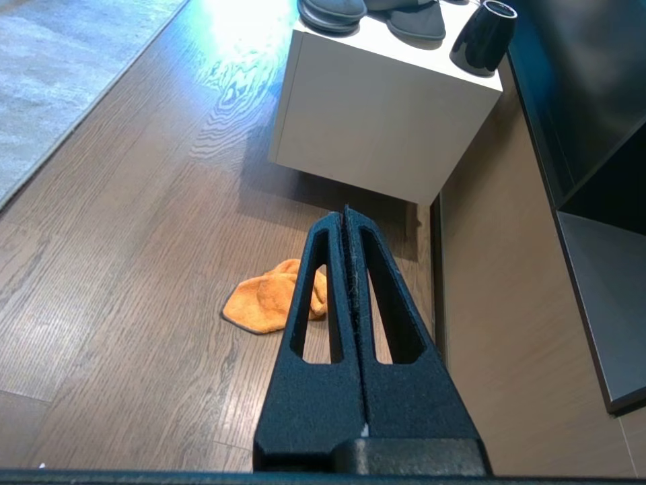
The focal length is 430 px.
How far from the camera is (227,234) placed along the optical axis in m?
0.930

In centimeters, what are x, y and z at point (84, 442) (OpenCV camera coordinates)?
(-35.4, 29.7, 62.3)

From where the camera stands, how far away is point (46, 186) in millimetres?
884

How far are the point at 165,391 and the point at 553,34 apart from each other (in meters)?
0.915

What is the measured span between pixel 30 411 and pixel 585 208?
2.839ft

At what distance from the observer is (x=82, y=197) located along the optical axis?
891 millimetres

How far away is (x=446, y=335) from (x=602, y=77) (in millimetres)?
492

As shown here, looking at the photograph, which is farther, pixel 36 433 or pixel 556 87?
pixel 556 87

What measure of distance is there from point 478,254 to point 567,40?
391 mm

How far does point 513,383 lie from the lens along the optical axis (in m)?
0.600

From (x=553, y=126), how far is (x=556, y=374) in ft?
1.301

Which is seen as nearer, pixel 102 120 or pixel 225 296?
pixel 225 296

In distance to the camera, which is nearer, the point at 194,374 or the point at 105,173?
the point at 194,374

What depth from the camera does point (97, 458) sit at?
0.616 m

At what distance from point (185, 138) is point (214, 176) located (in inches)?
5.78

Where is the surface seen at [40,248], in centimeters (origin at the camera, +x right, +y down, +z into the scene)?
(-53.7, 1.0, 79.6)

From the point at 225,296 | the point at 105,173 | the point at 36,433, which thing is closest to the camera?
the point at 36,433

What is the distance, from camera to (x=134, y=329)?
74.8cm

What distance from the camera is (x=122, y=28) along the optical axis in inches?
51.48

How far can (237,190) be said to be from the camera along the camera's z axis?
1018 millimetres

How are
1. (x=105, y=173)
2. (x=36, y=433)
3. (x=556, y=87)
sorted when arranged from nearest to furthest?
(x=36, y=433), (x=556, y=87), (x=105, y=173)

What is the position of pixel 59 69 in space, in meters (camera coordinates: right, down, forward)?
(-0.704, -0.462, 1.115)

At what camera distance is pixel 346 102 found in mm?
813
